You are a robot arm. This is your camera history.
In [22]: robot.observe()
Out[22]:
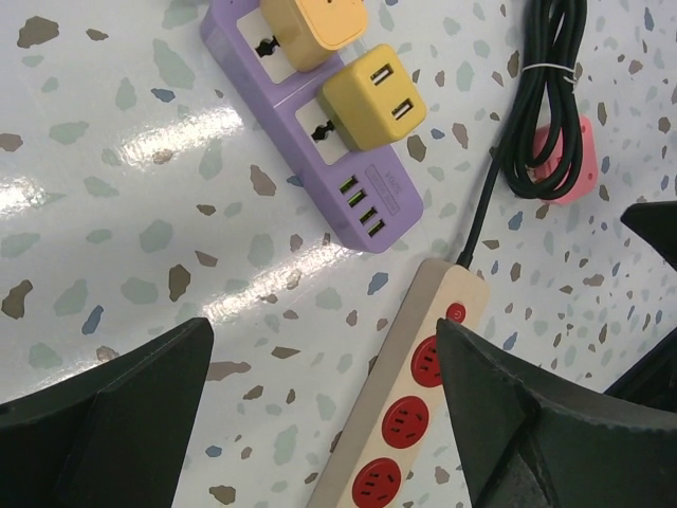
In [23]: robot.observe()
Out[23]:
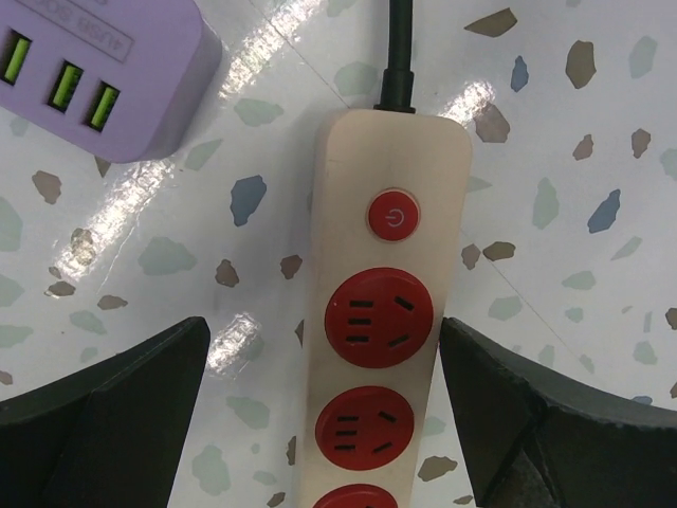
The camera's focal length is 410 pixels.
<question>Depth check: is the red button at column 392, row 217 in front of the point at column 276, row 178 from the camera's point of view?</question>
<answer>yes</answer>
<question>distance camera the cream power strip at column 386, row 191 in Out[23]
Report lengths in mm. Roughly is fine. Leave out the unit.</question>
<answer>124</answer>
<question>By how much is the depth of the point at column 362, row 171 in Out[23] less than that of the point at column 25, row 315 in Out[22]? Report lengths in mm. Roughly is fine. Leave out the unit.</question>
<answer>79</answer>
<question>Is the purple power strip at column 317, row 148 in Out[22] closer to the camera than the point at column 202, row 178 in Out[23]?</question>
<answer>no</answer>
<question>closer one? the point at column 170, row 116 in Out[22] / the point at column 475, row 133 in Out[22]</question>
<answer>point at column 170, row 116 in Out[22]</answer>
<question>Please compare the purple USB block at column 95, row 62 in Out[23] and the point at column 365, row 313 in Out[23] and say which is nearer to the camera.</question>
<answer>purple USB block at column 95, row 62 in Out[23]</answer>
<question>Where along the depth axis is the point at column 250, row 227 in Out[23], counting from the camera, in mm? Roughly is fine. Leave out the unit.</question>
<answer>153</answer>
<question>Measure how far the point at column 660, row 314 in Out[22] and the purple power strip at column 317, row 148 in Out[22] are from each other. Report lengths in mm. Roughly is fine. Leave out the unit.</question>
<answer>446</answer>
